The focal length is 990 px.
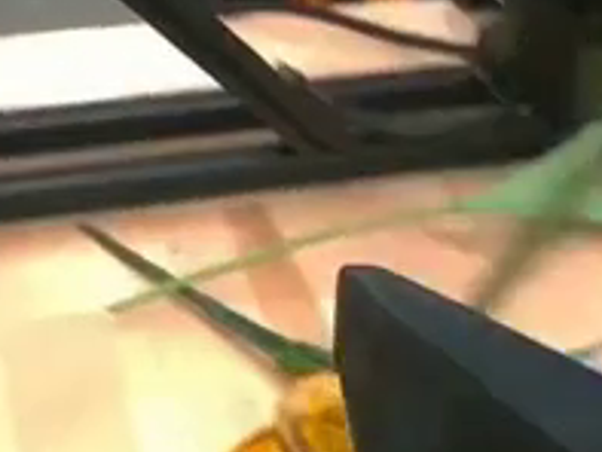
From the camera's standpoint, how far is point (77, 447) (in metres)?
0.367

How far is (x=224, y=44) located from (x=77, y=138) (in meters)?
0.098

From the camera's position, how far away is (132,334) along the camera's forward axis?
416 millimetres

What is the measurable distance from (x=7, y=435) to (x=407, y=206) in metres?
0.231

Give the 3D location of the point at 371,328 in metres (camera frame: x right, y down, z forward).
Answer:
(0.006, 0.010, 0.101)

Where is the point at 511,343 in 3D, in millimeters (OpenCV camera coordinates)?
(17, 10, 92)

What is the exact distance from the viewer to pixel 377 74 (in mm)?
567

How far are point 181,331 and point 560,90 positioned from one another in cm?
24.3

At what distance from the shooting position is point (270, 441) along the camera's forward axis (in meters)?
0.261

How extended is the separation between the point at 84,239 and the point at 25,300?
4.9 centimetres

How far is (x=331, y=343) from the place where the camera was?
0.431 metres

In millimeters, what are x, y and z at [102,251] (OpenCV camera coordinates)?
(-92, 13, 451)

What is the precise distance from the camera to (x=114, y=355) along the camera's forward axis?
0.404 m

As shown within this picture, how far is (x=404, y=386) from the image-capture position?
9.5cm

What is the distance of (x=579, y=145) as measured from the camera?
0.538 meters

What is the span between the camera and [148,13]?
422 millimetres

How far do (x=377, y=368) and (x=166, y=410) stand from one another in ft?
0.983
